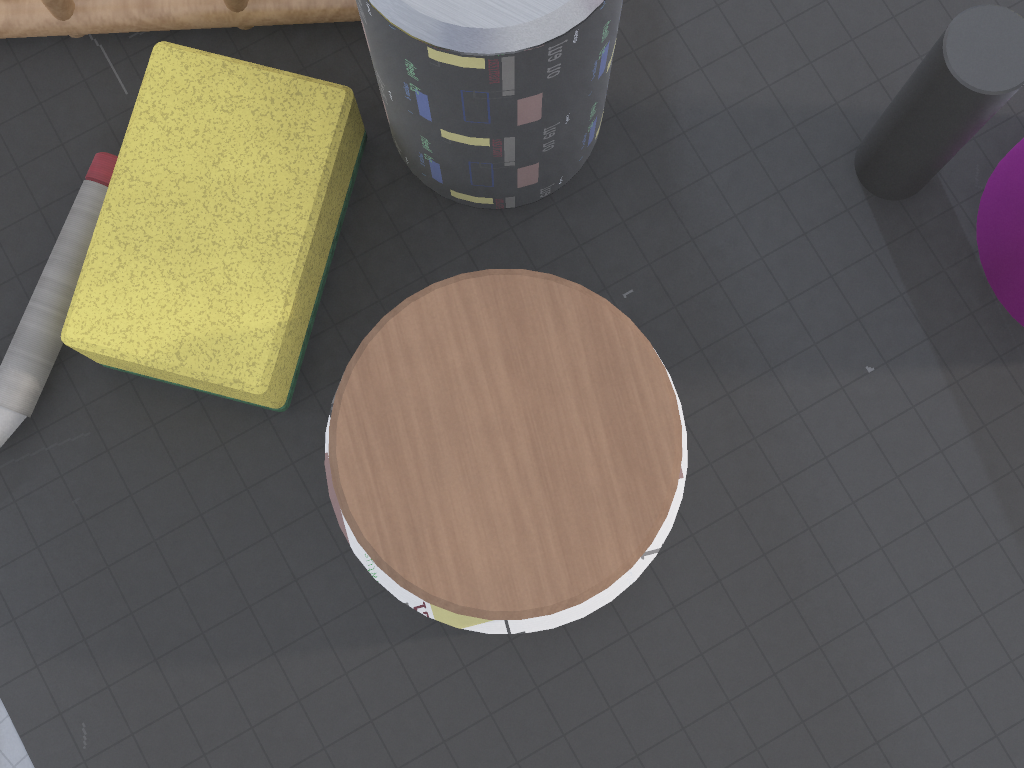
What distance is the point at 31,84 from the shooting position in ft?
1.33

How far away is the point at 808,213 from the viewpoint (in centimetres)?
39.8

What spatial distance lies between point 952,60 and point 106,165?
23.9 centimetres

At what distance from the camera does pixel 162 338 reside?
35.5 centimetres

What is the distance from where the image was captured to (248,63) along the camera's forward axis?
36.9cm

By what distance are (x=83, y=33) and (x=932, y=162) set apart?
0.26 meters

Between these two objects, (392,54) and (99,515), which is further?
(99,515)

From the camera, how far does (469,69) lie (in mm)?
291

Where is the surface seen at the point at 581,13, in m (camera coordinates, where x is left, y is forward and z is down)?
(-0.015, 0.283, -0.081)

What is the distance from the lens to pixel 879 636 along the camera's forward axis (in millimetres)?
377

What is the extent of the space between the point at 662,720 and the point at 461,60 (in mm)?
197

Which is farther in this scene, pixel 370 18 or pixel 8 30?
pixel 8 30

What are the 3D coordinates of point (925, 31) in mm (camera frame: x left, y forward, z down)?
(-130, 408, -111)

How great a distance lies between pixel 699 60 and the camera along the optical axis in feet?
1.33

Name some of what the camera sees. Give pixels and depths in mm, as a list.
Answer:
- sponge (218,227): 360 mm

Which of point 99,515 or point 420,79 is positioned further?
point 99,515

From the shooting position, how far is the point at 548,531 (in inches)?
11.37

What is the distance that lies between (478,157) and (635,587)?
132 millimetres
